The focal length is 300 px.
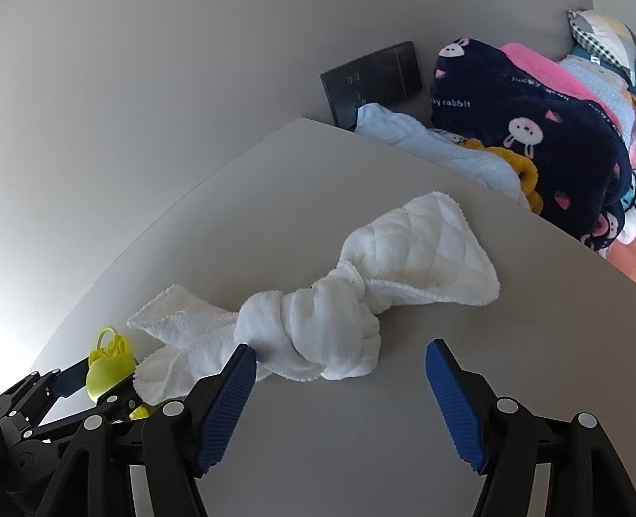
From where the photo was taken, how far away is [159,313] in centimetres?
14.5

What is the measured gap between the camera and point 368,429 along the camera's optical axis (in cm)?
12.2

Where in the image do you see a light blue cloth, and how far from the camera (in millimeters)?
(429, 148), 323 millimeters

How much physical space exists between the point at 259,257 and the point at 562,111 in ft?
1.206

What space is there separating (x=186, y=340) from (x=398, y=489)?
0.400 ft

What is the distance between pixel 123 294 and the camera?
238 millimetres

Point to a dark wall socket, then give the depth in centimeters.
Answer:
[371,79], 34.9 centimeters

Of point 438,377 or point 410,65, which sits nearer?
point 438,377

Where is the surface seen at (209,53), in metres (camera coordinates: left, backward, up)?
(0.110, -0.231, 0.201)

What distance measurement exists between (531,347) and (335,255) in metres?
0.128

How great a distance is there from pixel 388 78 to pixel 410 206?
0.301 metres

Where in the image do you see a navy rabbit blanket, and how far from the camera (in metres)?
[527,138], 0.259 metres

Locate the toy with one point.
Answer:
[109,368]

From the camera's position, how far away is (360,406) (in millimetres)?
130

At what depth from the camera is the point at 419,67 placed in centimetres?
38.0

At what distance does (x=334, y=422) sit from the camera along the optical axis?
0.128 m

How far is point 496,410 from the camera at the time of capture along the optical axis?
0.215 ft

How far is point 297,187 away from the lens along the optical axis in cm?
24.4

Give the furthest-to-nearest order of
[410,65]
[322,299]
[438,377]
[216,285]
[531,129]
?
1. [410,65]
2. [531,129]
3. [216,285]
4. [322,299]
5. [438,377]

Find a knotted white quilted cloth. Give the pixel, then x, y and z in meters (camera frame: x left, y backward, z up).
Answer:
[322, 319], at (-0.001, -0.114, -0.023)

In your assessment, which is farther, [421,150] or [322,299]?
[421,150]

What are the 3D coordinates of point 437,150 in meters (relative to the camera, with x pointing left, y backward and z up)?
(-0.133, -0.306, 0.124)
